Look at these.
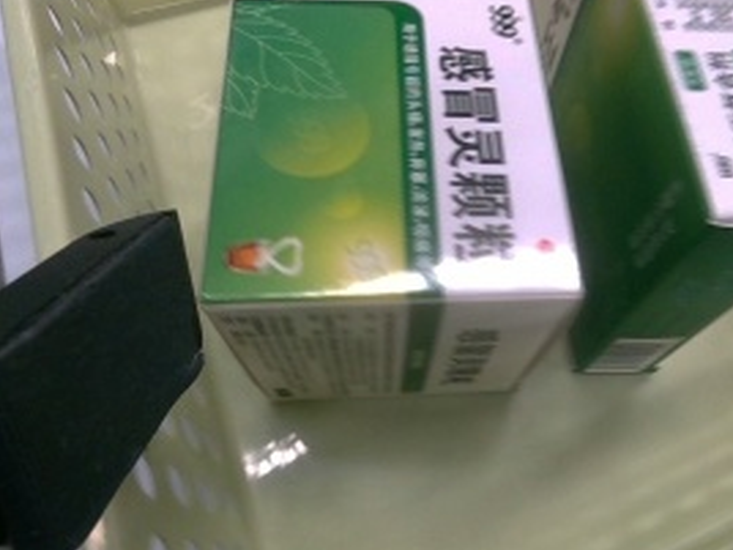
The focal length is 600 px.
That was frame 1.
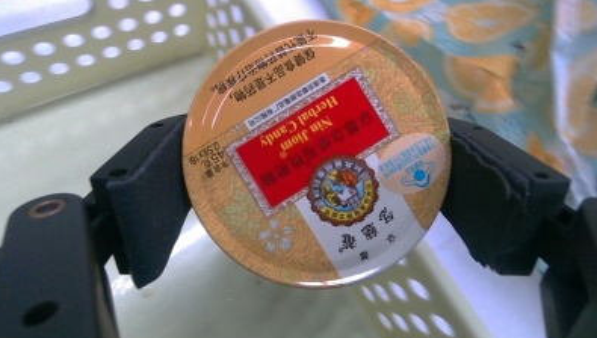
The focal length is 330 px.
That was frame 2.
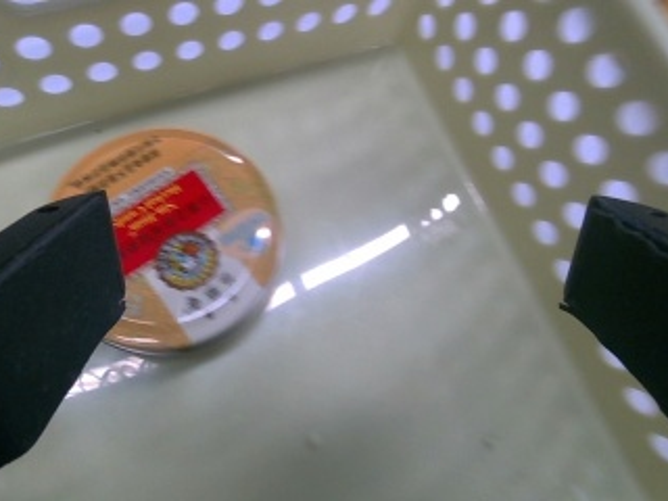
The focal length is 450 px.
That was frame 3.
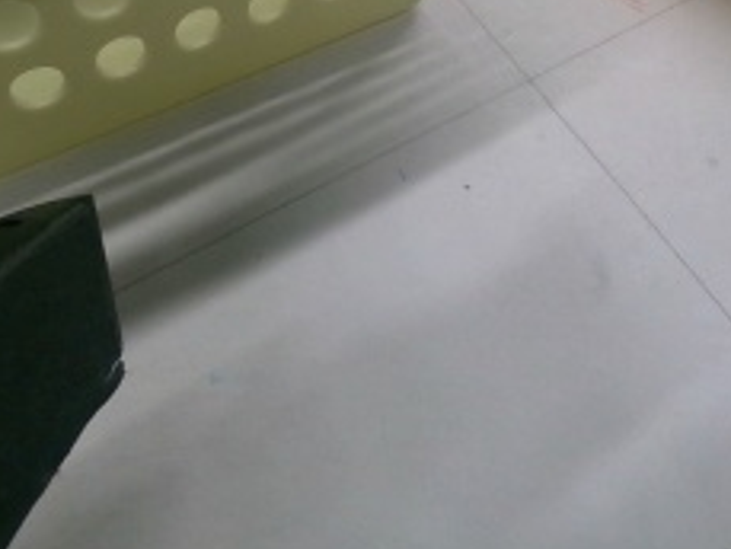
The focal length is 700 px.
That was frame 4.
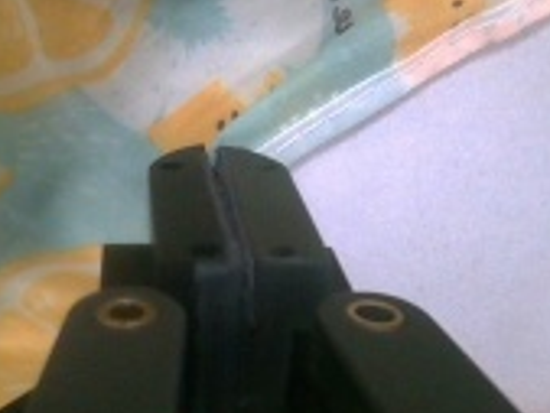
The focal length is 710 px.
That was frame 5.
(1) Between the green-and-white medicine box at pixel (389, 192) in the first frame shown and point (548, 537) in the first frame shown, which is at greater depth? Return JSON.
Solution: {"value": "point (548, 537) in the first frame shown"}
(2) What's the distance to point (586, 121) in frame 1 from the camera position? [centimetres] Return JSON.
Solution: {"value_cm": 15.8}
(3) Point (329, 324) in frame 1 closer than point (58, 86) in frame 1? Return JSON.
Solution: {"value": true}
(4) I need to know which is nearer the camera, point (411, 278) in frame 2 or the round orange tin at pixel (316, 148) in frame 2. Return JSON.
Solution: {"value": "round orange tin at pixel (316, 148) in frame 2"}
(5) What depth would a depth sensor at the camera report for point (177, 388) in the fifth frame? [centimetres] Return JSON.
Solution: {"value_cm": 6.8}
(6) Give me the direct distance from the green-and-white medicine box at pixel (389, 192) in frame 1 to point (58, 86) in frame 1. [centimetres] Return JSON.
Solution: {"value_cm": 8.6}
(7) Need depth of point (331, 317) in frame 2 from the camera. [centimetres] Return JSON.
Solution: {"value_cm": 18.1}
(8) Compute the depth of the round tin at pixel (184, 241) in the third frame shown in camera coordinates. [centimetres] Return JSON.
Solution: {"value_cm": 13.2}
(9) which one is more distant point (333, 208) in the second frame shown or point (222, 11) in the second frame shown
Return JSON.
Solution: {"value": "point (222, 11) in the second frame shown"}
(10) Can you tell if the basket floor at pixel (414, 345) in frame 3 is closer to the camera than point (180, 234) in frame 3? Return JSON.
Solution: {"value": false}
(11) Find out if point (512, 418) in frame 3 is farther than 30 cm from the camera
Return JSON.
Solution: {"value": false}
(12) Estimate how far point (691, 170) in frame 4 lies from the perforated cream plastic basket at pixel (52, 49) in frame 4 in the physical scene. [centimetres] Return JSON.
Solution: {"value_cm": 13.7}
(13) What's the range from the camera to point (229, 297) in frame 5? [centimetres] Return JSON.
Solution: {"value_cm": 8.6}
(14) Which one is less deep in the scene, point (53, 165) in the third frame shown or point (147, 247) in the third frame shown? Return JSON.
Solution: {"value": "point (147, 247) in the third frame shown"}
